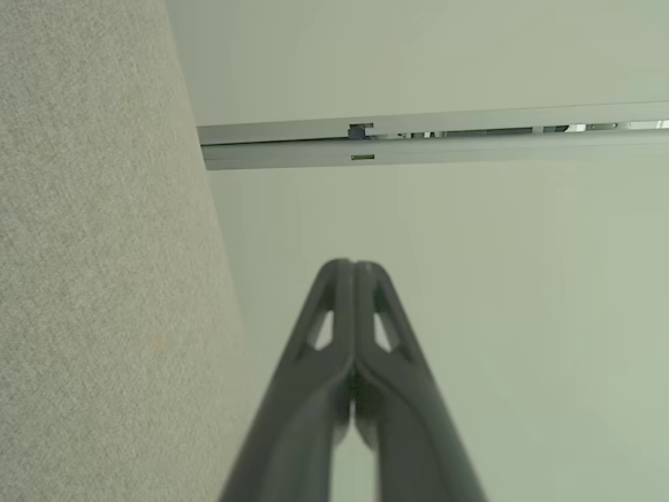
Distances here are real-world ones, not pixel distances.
Input: How distant is pixel (402, 51) from pixel (287, 15)?
Output: about 0.147 m
Input: How far is pixel (435, 105) from me, looking through this camera?
Output: about 0.730 m
Input: Estimate the camera's range to pixel (287, 15).
Output: about 0.686 m
Input: From the camera's point of view, which is nearer: pixel (402, 51) or pixel (164, 91)?
Output: pixel (164, 91)
Input: What's the depth to pixel (122, 341)?
Output: about 0.299 m
Input: I need the actual distance from pixel (264, 35) to pixel (435, 105), not the on-screen one.
Output: about 0.235 m
Input: Which one is closer up, pixel (264, 35) or pixel (93, 97)?
Output: pixel (93, 97)
